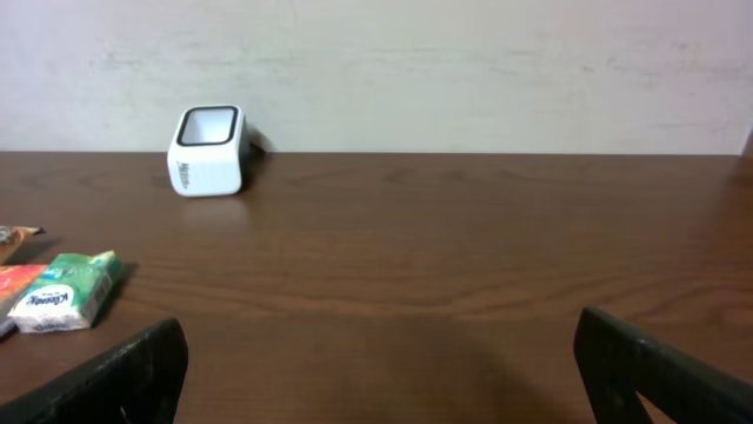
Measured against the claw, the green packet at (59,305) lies left.
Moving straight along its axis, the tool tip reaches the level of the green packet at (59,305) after 166 millimetres.
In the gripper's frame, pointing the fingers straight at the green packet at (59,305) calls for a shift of 248 millimetres left and 120 millimetres down.
